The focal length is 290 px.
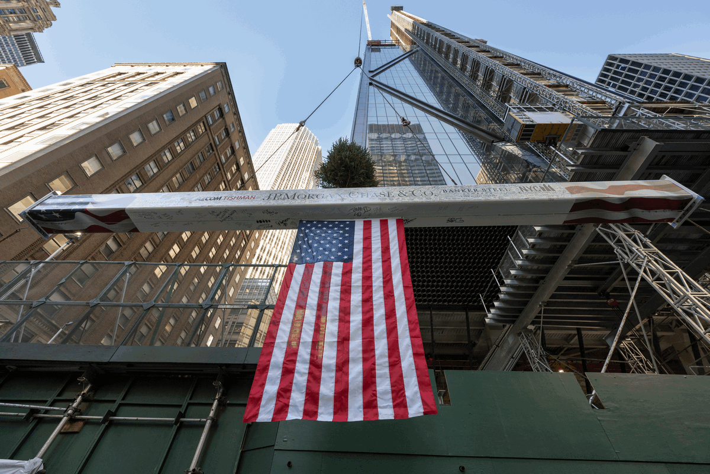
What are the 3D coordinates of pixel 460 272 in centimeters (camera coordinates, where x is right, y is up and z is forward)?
(552, -184, 1527)

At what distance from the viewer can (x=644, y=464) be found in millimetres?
4758

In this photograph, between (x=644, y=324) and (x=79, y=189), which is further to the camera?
(x=79, y=189)

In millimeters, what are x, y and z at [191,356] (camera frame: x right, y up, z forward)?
(-3401, -2478, 6066)

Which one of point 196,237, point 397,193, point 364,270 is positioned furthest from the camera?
point 196,237

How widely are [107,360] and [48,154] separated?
21.1m

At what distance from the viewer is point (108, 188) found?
78.3 feet

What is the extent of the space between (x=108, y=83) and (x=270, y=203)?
46496 mm

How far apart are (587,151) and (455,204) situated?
6.43 m

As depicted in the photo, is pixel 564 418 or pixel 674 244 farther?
pixel 674 244

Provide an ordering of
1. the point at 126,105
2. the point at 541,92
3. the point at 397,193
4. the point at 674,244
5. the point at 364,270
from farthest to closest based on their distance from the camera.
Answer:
the point at 126,105
the point at 541,92
the point at 674,244
the point at 397,193
the point at 364,270

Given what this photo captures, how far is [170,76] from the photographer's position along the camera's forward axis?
37.3 m

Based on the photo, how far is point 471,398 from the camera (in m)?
5.56

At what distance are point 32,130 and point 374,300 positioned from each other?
32.3 meters

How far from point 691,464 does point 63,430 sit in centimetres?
1086

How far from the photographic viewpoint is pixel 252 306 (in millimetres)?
7582

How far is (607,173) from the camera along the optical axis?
377 inches

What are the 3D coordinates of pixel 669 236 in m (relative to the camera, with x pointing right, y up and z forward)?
(11.27, 0.03, 10.46)

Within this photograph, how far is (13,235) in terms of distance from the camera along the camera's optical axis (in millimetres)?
16984

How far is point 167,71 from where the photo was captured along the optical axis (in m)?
39.7

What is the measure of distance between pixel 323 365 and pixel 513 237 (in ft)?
37.6

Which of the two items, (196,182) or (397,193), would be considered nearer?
(397,193)

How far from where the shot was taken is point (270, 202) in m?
6.09
